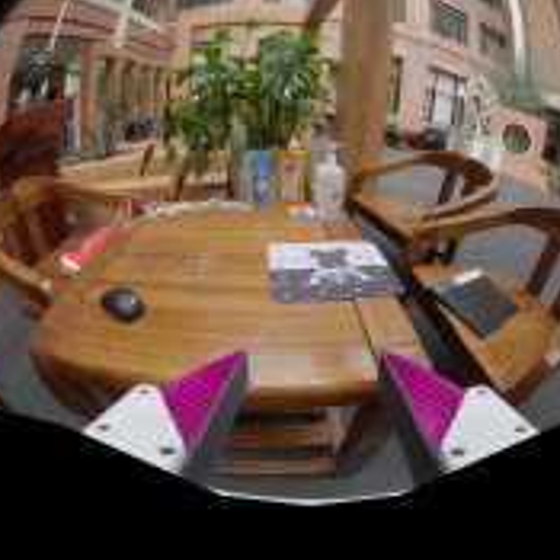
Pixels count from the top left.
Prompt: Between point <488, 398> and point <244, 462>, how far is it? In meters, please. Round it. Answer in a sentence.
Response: It comes to 0.7 m.

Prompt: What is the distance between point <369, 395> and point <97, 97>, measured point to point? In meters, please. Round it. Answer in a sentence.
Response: That's roughly 6.7 m.

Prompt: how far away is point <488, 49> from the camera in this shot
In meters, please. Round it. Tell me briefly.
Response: Somewhere near 4.0 m.

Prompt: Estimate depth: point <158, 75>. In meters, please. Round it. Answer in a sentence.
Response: It's roughly 5.6 m from the lens.

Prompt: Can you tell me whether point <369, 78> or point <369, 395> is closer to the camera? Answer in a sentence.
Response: Pretty sure it's point <369, 395>.

